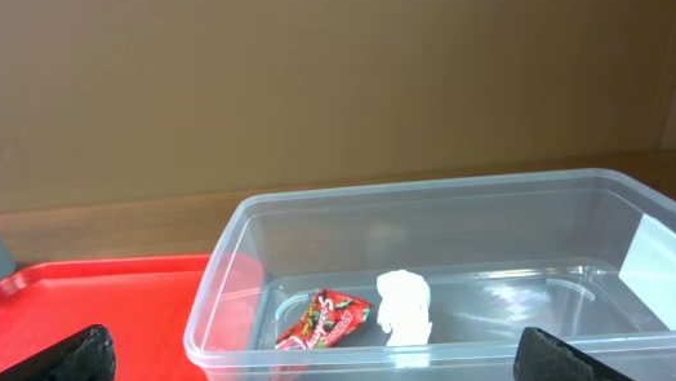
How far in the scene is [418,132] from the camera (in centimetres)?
61.9

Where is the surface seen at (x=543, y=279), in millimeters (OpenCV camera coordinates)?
(186, 81, 389)

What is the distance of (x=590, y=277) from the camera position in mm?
385

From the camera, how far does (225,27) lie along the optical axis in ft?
1.768

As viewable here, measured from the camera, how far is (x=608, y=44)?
0.577 m

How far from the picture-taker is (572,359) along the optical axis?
0.256 ft

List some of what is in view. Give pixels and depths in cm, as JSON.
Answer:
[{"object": "red tray", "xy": [74, 310], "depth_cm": 39.5}, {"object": "tub", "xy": [449, 207], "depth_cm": 37.2}]

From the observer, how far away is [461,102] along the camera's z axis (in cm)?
60.3

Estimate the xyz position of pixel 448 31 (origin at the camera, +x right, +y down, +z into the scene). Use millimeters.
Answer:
(145, -210, 560)

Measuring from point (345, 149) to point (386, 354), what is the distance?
44.3cm

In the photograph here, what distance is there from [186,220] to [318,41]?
0.976 ft

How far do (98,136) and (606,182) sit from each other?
0.620 meters

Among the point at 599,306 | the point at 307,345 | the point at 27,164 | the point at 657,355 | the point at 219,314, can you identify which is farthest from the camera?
the point at 27,164

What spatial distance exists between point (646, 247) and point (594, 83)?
364 mm

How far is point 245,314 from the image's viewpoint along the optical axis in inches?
12.36

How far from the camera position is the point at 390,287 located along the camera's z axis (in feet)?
1.120

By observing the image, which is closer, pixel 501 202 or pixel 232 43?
pixel 501 202

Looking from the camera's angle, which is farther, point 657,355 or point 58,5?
point 58,5
